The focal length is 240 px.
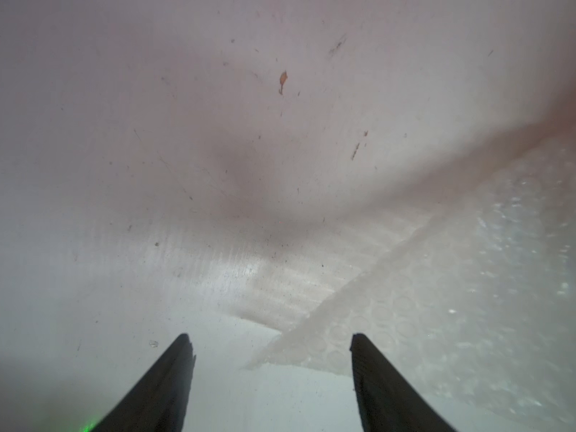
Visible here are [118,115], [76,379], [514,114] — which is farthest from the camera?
[514,114]

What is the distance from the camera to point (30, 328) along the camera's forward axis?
125 mm

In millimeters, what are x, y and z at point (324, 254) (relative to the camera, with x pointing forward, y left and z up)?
(152, -22, -22)

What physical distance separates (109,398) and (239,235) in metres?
0.128

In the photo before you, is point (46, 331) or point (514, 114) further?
point (514, 114)

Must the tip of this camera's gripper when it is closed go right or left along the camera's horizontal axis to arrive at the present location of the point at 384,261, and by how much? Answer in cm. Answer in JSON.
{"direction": "right", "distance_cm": 6.8}

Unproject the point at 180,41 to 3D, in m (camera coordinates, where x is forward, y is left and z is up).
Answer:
(0.113, 0.053, 0.080)

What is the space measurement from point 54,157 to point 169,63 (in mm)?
72

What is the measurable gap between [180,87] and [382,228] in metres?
0.137

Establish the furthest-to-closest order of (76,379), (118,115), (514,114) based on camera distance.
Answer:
1. (514,114)
2. (76,379)
3. (118,115)

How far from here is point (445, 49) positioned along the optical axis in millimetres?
141

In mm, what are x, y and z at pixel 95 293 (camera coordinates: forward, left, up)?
(129, 110, -41)

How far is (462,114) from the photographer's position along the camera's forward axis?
15.0cm

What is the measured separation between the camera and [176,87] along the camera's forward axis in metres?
0.117

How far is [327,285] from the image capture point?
15.7cm

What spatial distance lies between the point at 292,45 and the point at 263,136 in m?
0.045

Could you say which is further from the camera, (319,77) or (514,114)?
(514,114)

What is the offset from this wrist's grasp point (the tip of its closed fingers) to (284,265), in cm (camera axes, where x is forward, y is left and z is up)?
(5.3, -0.5, 2.1)

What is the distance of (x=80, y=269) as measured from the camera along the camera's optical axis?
12.5 cm

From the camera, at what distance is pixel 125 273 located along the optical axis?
0.428 feet

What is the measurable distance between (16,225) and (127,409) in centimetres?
12.1

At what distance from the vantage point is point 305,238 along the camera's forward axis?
14.7 cm

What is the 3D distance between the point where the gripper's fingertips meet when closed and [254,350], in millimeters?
71

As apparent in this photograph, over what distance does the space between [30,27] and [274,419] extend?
25.2 cm

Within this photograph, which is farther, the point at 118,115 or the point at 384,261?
the point at 384,261

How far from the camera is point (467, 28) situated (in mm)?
141

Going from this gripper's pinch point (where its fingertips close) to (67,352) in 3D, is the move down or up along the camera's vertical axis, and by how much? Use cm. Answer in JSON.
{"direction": "down", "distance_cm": 2.6}
